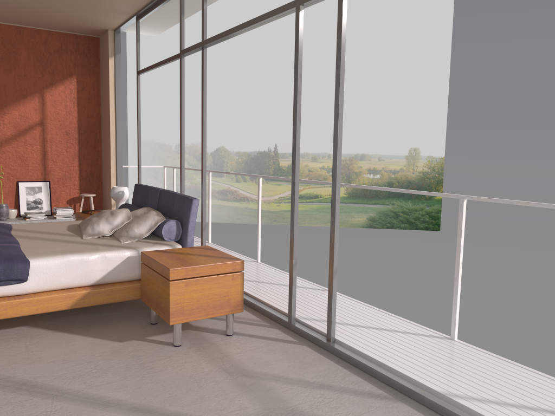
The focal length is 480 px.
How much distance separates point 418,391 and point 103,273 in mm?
2384

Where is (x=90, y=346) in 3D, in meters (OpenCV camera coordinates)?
(-1.28, 0.95, 3.28)

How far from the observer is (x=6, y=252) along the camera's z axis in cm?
343

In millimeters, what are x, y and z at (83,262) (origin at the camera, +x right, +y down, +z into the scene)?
(-1438, 403, 3558)

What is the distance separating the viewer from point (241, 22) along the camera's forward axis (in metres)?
23.7

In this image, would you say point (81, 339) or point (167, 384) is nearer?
point (167, 384)

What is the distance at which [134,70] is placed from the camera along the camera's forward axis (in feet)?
80.6

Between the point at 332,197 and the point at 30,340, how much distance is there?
7.63 feet

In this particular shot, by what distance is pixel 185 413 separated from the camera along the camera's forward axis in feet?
8.11

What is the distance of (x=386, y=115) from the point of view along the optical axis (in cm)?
2336

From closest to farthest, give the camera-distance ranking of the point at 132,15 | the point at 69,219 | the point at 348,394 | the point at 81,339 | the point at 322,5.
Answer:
the point at 348,394
the point at 81,339
the point at 132,15
the point at 69,219
the point at 322,5

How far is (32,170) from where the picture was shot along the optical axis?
7.49 m

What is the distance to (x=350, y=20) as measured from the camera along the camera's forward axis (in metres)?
23.1

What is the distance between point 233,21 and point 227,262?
2252 cm

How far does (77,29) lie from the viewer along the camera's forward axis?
24.2 feet

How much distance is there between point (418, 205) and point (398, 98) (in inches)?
208

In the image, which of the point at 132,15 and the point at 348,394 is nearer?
the point at 348,394

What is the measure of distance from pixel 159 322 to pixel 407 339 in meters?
1.88

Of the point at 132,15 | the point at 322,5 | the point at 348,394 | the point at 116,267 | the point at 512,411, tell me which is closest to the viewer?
the point at 512,411

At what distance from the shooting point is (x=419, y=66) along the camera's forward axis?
22.9m

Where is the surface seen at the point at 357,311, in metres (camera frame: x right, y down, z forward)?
(0.65, 0.84, 3.90)

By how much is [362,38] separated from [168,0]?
19.2 metres

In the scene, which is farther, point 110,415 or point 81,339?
point 81,339
